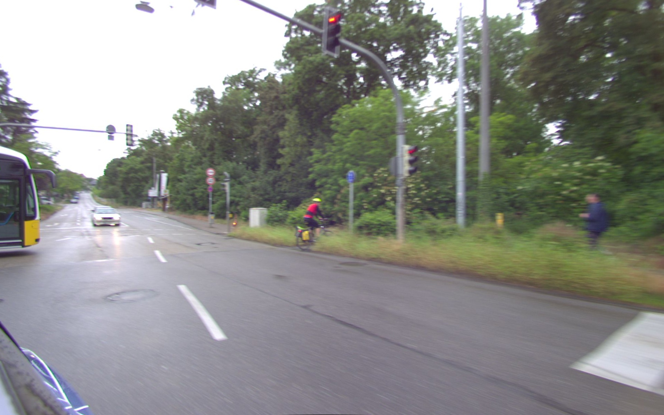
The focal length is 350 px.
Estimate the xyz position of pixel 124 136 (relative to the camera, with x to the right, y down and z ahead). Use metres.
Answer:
(-11.91, -4.00, 20.32)

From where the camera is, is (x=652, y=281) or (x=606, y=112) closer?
(x=652, y=281)

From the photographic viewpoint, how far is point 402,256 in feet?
29.5

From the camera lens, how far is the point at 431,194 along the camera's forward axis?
56.0ft

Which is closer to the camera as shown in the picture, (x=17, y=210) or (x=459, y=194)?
(x=17, y=210)

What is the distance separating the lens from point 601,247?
6333 millimetres

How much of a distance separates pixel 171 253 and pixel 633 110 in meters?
17.0

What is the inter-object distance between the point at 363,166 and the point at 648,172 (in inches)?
463

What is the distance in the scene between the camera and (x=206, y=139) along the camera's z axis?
41941 millimetres

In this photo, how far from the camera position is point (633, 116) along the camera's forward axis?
12.9 meters

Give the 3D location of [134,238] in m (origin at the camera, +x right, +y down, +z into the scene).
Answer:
(-8.68, 1.41, 15.59)

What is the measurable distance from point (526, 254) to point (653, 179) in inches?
381

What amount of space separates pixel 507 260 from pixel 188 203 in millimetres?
43302

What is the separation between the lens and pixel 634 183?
14.8 m

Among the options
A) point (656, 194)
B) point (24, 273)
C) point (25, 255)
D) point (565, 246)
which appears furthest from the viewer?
point (656, 194)

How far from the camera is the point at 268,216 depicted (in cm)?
1658

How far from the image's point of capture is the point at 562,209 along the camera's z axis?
13.7 m

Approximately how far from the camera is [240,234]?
17.1 metres

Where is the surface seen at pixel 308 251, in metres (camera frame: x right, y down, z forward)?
(-0.60, 1.47, 11.46)

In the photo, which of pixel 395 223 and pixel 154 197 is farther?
pixel 154 197

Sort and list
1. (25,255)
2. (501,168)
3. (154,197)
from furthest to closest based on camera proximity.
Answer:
(154,197)
(501,168)
(25,255)

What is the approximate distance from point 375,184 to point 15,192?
47.0ft

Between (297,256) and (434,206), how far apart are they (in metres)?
9.69
